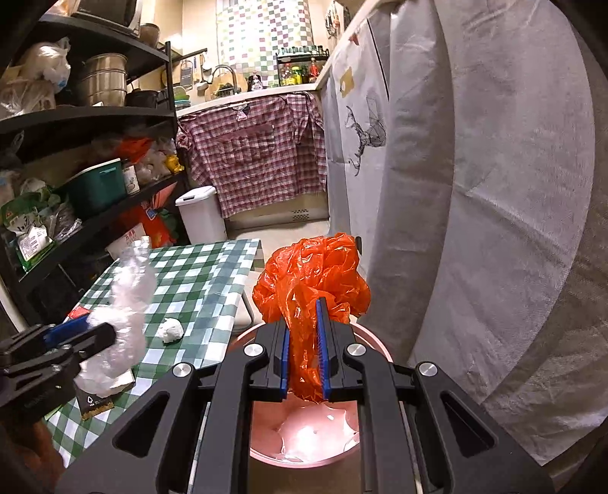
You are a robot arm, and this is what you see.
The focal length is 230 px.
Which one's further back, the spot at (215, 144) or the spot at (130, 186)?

spot at (215, 144)

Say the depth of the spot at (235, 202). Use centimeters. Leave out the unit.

126.6

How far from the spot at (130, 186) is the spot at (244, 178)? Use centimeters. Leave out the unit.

64.6

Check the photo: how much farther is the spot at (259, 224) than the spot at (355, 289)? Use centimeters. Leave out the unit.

128.1

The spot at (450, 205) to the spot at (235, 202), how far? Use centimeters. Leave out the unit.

118.9

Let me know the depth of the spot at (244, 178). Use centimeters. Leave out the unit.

123.5

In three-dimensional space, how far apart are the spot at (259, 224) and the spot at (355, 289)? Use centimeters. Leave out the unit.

133.1

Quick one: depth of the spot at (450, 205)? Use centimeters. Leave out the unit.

24.3

